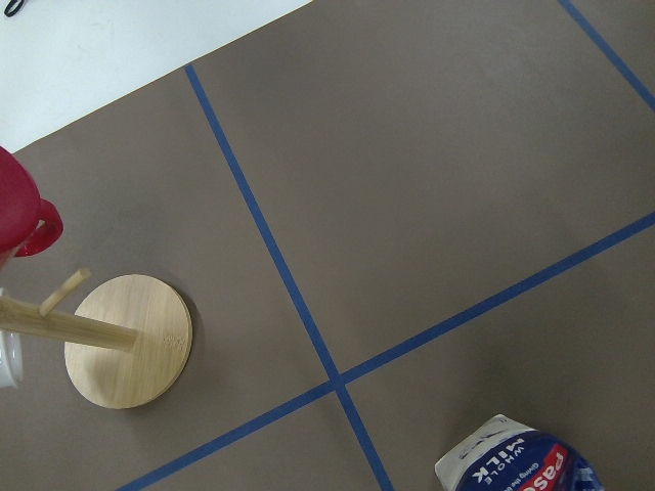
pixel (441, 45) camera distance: 518 millimetres
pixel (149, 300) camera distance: 465 millimetres
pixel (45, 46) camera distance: 705 millimetres
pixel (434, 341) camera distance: 432 millimetres
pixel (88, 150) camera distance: 538 millimetres
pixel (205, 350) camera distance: 456 millimetres
